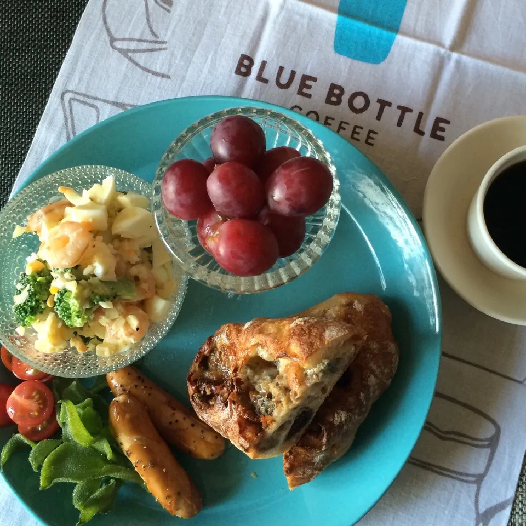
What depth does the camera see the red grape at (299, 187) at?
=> 382 millimetres
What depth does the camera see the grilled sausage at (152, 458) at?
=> 445 millimetres
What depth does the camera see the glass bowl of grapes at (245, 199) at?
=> 383 millimetres
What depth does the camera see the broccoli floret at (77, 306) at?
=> 415 millimetres
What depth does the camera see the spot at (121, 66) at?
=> 499 millimetres
